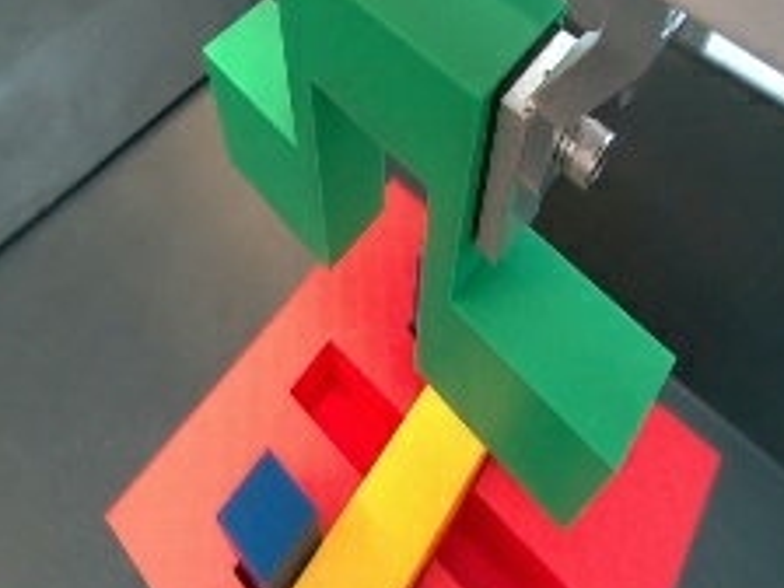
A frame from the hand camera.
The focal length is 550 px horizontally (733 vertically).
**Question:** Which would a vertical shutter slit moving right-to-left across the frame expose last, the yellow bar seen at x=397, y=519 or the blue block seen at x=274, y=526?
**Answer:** the blue block

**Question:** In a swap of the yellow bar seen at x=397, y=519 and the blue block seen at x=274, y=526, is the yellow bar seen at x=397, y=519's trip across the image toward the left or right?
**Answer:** left

